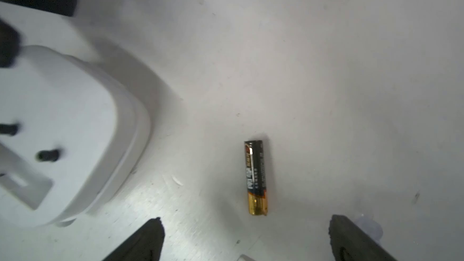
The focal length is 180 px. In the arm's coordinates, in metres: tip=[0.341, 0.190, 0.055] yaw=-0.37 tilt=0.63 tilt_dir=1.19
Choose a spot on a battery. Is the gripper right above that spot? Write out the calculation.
Battery: pixel (256, 176)
Where the gripper would land: (233, 199)
Gap right in the image ≈ 0.016 m
Gap up in the image ≈ 0.017 m
Image right, in the arm's axes = (cos(yaw), sin(yaw)) = (cos(-0.37), sin(-0.37)) = (0.932, -0.362)
Image up, in the arm's axes = (-sin(yaw), cos(yaw)) = (0.362, 0.932)
Move = gap right × image right + gap up × image up = 0.016 × (0.932, -0.362) + 0.017 × (0.362, 0.932) = (0.021, 0.010) m
Target = tip + move = (0.341, 0.190) + (0.021, 0.010) = (0.362, 0.200) m
Distance to move = √(0.021² + 0.010²) = 0.023 m
Lined up (within 0.02 m)? 0.023 ≥ 0.02, so no
